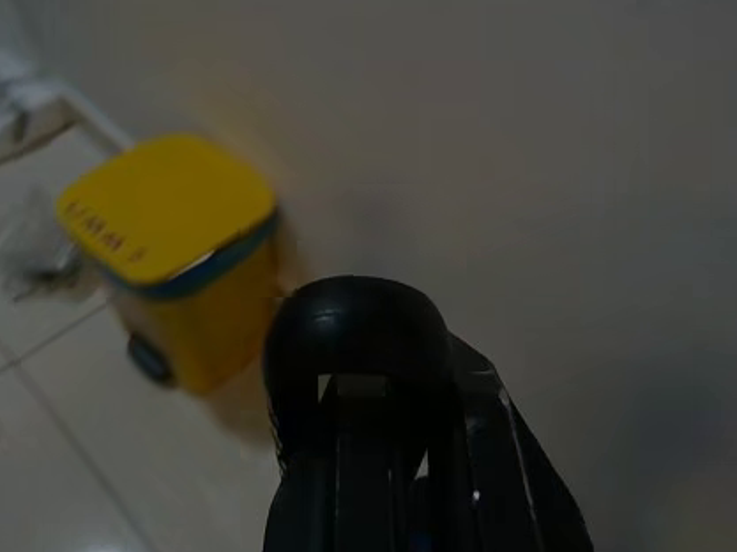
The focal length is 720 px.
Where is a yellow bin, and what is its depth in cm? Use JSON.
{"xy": [182, 317], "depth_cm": 84.6}
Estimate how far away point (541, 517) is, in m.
0.071
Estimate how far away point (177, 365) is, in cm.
92.7
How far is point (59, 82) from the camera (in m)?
1.226
